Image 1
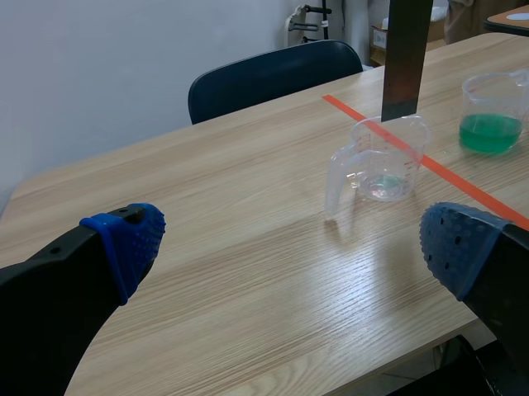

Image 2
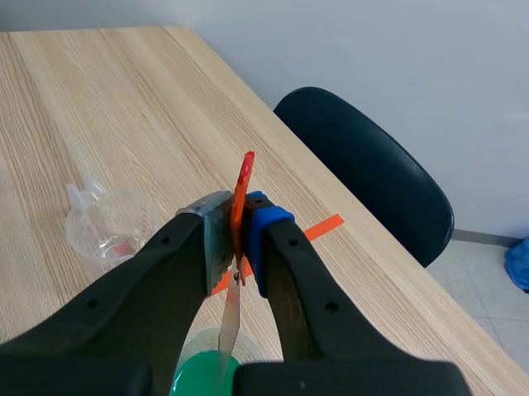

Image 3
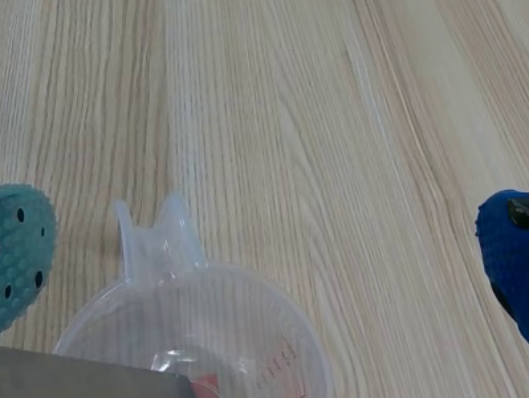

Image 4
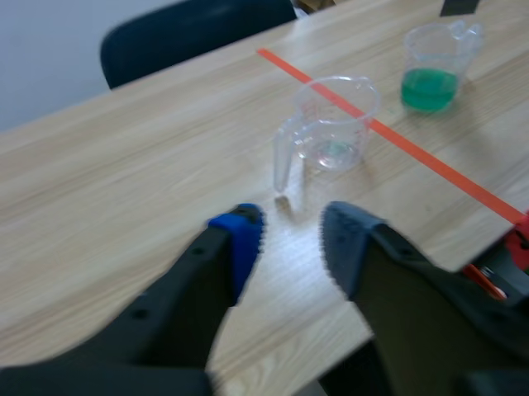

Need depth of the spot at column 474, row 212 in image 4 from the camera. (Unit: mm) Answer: 349
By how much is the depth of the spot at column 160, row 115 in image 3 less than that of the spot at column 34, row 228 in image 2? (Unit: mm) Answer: 64
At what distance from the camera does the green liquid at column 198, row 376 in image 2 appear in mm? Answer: 327
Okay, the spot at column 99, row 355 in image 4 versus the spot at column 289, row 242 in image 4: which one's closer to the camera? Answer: spot at column 99, row 355 in image 4
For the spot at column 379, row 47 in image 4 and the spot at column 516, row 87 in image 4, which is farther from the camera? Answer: spot at column 379, row 47 in image 4
